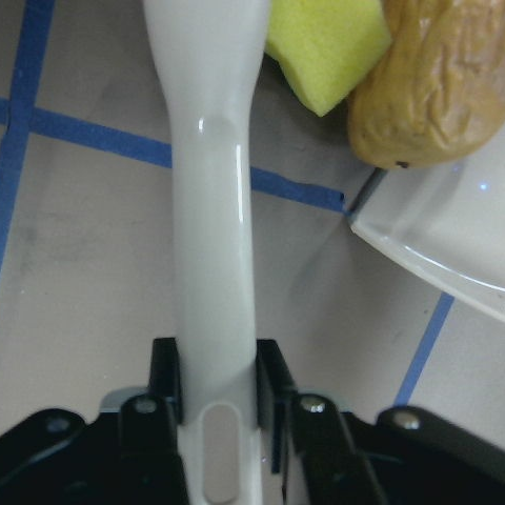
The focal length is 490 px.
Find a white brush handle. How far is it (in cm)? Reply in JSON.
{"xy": [207, 42], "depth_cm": 12.9}
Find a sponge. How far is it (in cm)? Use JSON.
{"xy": [326, 42], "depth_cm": 18.0}
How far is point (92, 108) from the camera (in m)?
0.198
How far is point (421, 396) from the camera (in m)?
0.289
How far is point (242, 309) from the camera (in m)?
0.134
